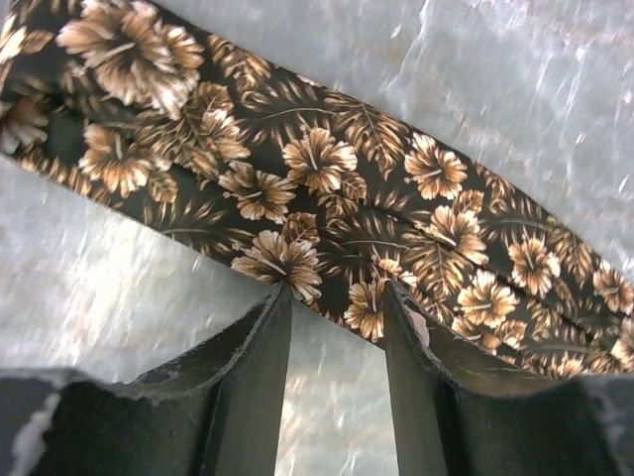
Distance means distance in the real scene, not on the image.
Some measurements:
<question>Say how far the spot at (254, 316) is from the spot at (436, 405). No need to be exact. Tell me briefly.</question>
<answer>roughly 57 mm</answer>
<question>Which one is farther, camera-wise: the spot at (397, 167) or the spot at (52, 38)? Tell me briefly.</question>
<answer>The spot at (397, 167).</answer>
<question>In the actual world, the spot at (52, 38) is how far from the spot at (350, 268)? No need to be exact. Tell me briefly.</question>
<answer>Close to 112 mm.</answer>
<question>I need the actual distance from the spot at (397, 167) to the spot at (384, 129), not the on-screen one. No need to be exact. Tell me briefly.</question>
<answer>The distance is about 14 mm.</answer>
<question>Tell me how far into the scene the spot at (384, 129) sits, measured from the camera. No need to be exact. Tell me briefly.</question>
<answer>Estimated at 148 mm.</answer>
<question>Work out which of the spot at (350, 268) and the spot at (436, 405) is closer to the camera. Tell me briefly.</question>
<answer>The nearer one is the spot at (436, 405).</answer>
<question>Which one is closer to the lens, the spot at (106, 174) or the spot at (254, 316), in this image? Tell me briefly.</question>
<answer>The spot at (254, 316), I think.</answer>
